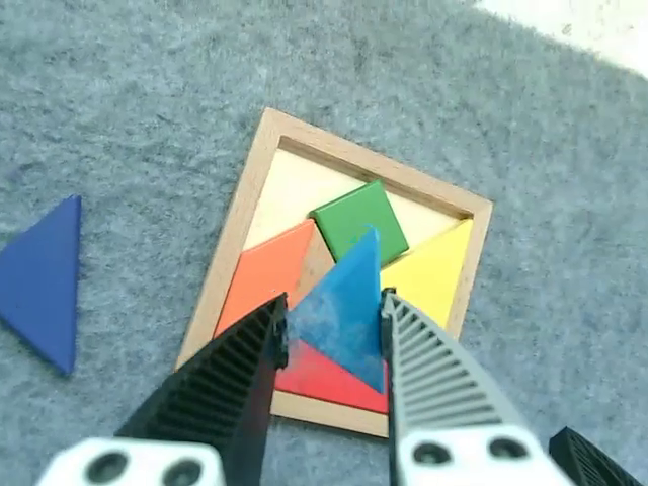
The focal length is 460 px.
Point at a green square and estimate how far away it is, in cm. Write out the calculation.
Pixel: (359, 218)
Opposite edges: (328, 248), (395, 215)
Span in the image = sqrt((395 - 328)^2 + (248 - 215)^2) = 75 px
Physical span: about 3.5 cm
Distance from the camera = focal length * physical span / span in the image = 460 * 3.5 / 75 = 21.5 cm
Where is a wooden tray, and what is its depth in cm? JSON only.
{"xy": [224, 253], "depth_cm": 18.2}
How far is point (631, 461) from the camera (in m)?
0.257
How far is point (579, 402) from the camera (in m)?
0.248
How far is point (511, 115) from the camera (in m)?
0.243
